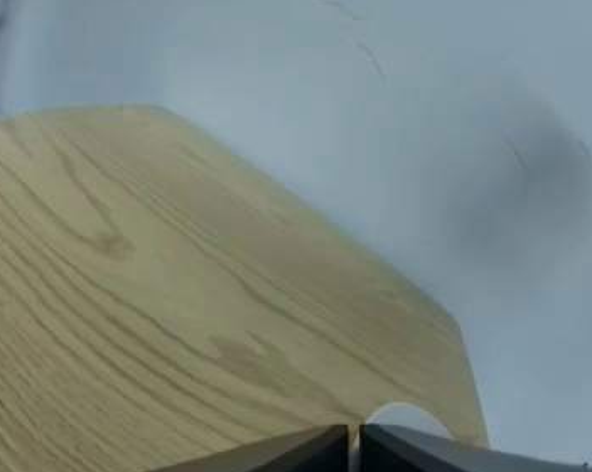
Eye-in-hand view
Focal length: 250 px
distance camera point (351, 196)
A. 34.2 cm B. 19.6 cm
A
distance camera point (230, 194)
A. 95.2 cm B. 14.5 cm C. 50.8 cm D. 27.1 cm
D
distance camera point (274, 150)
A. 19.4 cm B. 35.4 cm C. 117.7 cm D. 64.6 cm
B
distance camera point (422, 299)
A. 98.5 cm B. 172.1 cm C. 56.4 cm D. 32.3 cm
D
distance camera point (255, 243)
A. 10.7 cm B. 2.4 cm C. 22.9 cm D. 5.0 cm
C
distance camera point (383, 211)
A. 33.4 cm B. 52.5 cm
A
